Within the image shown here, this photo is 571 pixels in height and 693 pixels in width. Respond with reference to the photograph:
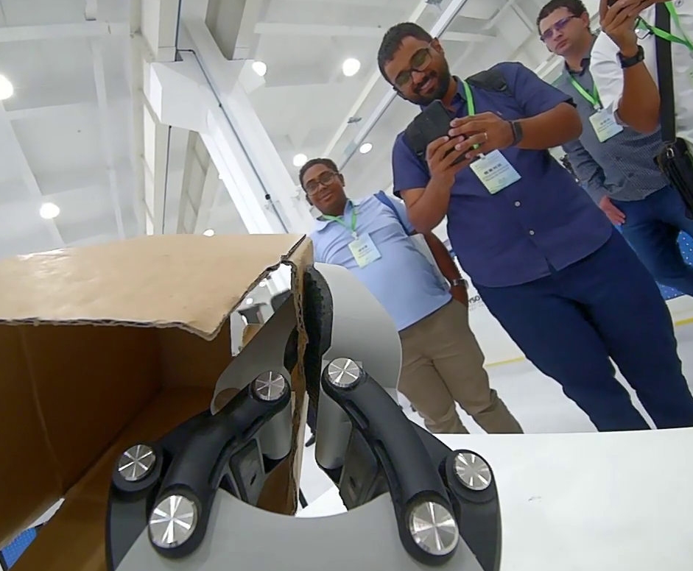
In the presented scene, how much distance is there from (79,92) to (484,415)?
4312 mm

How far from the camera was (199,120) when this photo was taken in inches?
121.35

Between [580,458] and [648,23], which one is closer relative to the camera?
[580,458]

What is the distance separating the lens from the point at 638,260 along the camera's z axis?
105.3cm

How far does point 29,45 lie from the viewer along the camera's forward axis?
2572mm

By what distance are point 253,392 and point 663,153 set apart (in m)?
1.429

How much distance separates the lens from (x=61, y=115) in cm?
320.4

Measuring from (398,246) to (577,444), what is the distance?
3.140 ft

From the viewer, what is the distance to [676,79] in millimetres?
929

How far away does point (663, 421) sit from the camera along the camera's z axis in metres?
1.098

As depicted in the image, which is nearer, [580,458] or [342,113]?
[580,458]

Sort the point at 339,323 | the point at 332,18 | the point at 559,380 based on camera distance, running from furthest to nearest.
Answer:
the point at 332,18
the point at 559,380
the point at 339,323

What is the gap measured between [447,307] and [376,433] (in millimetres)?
1307

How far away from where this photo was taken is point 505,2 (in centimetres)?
399.8

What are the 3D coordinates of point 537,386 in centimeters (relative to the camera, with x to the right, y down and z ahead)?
(126.0, 69.0, 244.2)

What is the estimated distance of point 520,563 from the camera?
0.316m

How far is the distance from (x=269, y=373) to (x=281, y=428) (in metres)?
0.013

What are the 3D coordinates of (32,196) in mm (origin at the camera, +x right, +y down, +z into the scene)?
(-3694, -1043, 3728)

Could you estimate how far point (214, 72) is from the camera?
118.08 inches

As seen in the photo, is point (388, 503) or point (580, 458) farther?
point (580, 458)

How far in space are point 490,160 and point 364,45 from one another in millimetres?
4002

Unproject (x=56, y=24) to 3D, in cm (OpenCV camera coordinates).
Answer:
(-238.1, -215.0, 254.2)

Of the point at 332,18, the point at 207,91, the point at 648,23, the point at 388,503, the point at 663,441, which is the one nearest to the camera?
the point at 388,503
